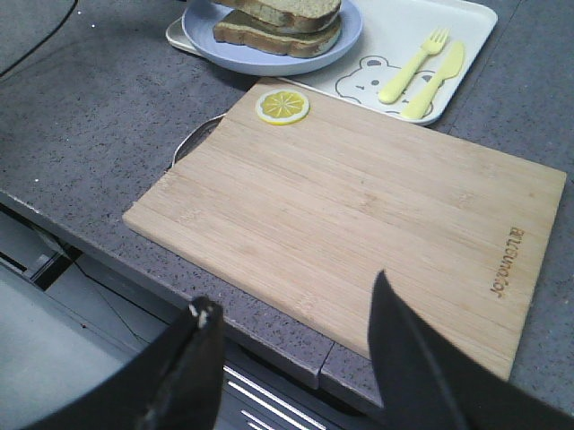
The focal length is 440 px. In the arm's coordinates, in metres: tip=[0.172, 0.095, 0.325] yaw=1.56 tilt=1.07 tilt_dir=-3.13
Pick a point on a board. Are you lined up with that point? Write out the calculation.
Board: at (360, 206)
Going straight down, the gripper lands: below the picture
Gap right in the picture ≈ 0.053 m
Gap up in the picture ≈ 0.201 m
Picture right, in the arm's axes = (cos(yaw), sin(yaw)) = (cos(1.56), sin(1.56)) = (0.011, 1.000)
Picture up, in the arm's axes = (-sin(yaw), cos(yaw)) = (-1.000, 0.011)
Move = gap right × picture right + gap up × picture up = 0.053 × (0.011, 1.000) + 0.201 × (-1.000, 0.011) = (-0.200, 0.055) m
New position = tip + move = (0.172, 0.095) + (-0.200, 0.055) = (-0.028, 0.150) m
Distance to move = √((-0.200)² + 0.055²) = 0.207 m
Lined up (within 0.02 m)? 0.207 ≥ 0.02, so no
